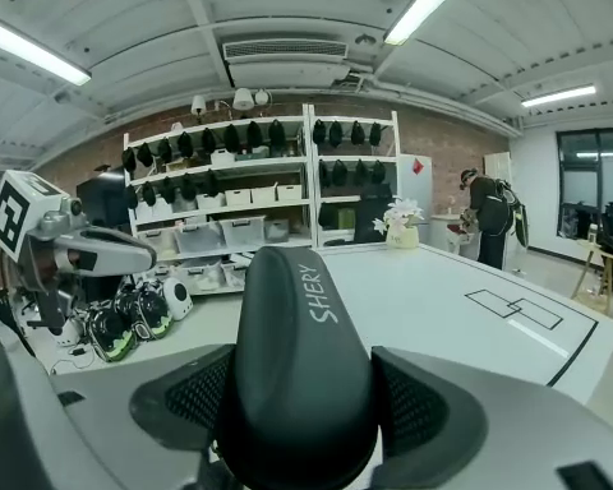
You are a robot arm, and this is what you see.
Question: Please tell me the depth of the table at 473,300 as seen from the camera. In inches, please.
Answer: 11.4 in

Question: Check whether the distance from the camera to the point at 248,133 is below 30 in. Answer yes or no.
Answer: No

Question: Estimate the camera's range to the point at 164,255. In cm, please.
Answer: 176.2 cm

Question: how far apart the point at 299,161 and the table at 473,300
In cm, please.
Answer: 184.5 cm

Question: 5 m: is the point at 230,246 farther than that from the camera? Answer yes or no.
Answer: No

